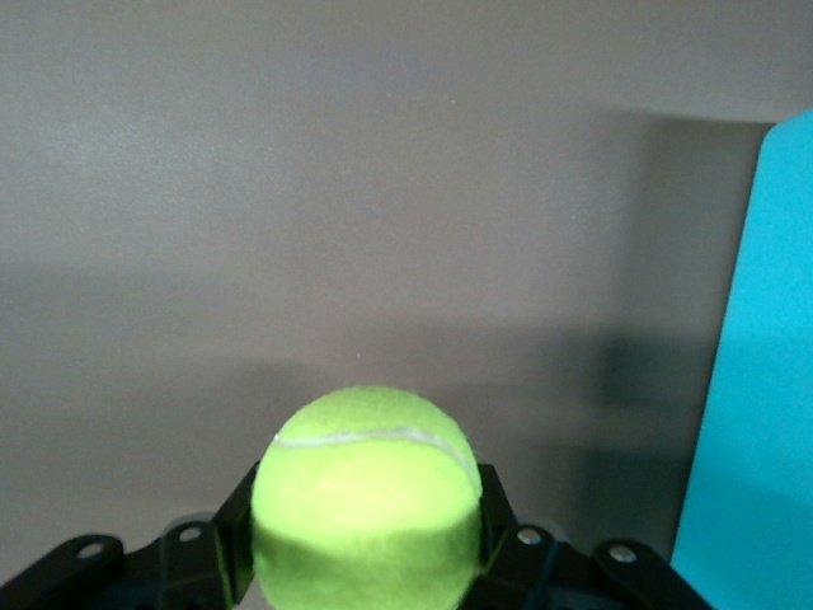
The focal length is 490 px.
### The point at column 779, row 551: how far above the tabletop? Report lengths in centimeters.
~6 centimetres.

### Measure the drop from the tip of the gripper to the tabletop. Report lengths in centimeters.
~5 centimetres.

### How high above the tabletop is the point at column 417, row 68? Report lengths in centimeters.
~0 centimetres.

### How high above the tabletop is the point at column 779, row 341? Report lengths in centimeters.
~4 centimetres.

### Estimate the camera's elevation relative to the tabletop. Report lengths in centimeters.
~21 centimetres.

